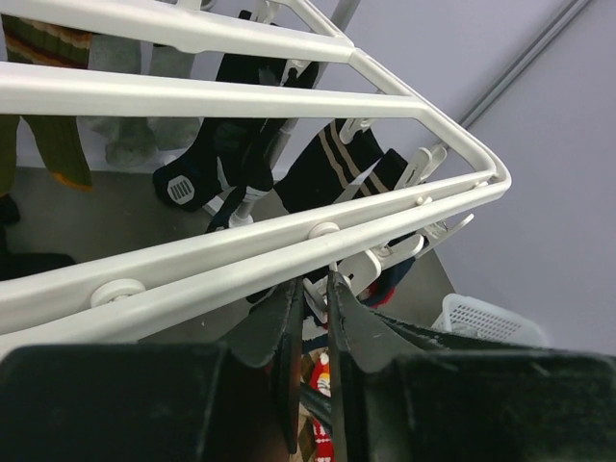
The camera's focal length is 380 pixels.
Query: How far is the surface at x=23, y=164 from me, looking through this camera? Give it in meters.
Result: 0.601 m
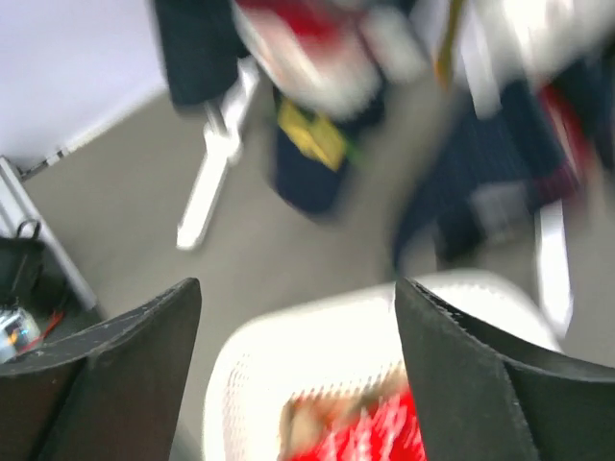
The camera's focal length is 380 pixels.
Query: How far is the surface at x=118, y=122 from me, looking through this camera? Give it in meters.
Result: 0.680 m
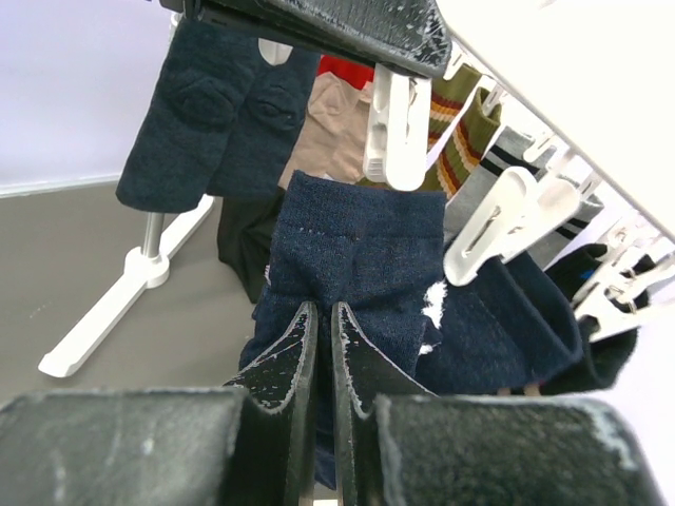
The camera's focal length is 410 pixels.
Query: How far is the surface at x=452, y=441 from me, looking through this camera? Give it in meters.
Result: 0.032 m
